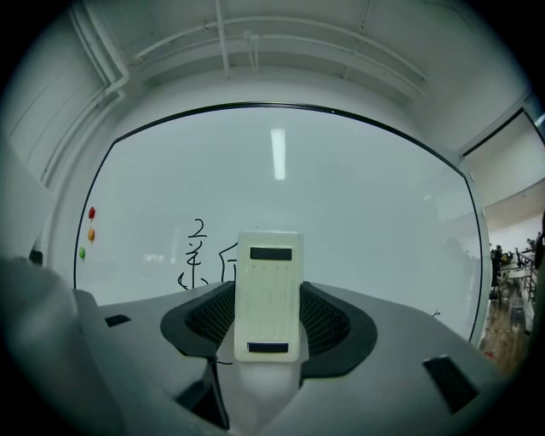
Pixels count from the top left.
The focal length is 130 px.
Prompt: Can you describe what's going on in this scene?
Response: A gripper is holding a pale rectangular object with two dark strips in front of a large whiteboard. The board has some black marker writing and a few small colored dots near its left edge. White pipes run along the ceiling, and a cluttered area with a wooden floor is visible to the right.

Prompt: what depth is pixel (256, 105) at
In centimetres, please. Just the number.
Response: 18.4

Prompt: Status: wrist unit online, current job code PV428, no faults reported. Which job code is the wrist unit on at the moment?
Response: The current job code is PV428.

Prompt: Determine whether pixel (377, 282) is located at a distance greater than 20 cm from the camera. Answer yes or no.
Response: No

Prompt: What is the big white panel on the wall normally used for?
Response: It is used for writing and drawing with markers that can be wiped off.

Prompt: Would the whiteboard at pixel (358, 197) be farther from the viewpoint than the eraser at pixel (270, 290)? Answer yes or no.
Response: Yes

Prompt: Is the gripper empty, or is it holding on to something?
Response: Holding something

